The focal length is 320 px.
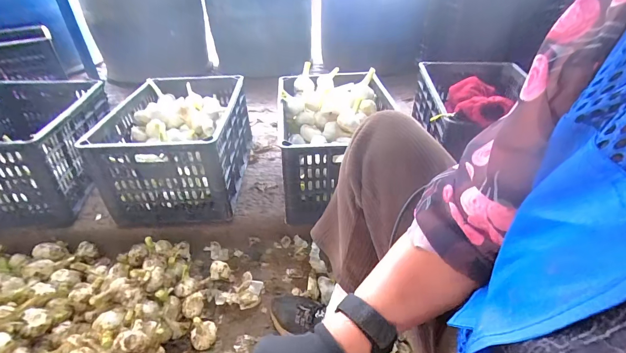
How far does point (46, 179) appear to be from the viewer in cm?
74.7

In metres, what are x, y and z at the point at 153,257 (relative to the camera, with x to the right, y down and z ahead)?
(-0.369, 0.187, 0.739)

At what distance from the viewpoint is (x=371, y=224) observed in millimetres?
462

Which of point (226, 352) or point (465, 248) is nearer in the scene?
point (465, 248)

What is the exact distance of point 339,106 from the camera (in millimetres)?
958

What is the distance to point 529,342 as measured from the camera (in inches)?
6.09

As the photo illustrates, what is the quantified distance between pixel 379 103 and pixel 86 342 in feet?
3.106

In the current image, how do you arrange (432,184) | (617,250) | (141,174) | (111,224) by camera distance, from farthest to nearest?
1. (111,224)
2. (141,174)
3. (432,184)
4. (617,250)

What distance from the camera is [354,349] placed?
0.304 meters

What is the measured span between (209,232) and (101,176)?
0.924ft

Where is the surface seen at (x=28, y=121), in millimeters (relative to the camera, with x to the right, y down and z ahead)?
(-958, -185, 1071)

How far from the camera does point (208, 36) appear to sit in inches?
81.08

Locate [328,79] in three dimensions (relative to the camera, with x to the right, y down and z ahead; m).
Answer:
(0.053, -0.331, 1.085)

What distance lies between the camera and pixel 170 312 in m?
0.680

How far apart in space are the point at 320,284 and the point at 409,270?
44.8 centimetres

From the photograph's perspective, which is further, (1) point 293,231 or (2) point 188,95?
(2) point 188,95

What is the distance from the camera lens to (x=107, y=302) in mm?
662

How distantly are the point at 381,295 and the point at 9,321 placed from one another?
2.278 ft

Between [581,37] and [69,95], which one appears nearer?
[581,37]

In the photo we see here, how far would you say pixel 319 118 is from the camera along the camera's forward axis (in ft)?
2.970

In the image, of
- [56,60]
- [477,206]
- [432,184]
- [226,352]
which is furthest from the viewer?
[56,60]

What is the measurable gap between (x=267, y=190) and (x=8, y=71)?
46.23 inches

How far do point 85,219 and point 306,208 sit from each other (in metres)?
0.587
